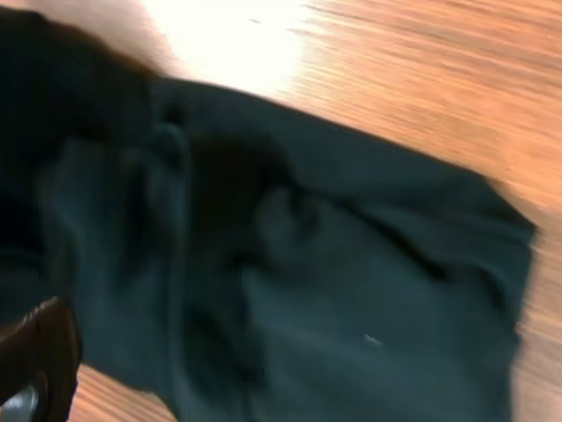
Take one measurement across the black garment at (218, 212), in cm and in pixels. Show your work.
True span ≈ 13.8 cm
Opposite edges: (154, 391), (260, 99)
Span in pixels = √((260 − 154)² + (391 − 99)²) = 311 px
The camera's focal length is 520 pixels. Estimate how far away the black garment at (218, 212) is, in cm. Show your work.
Distance = focal length × true span ÷ span in pixels = 520 × 13.8 ÷ 311 = 23.1 cm
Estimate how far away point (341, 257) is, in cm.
22.1
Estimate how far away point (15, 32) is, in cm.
25.3
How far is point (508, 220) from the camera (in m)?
0.22
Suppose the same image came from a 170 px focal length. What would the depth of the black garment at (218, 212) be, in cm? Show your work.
Distance = focal length × true span ÷ span in pixels = 170 × 13.8 ÷ 311 = 7.5 cm
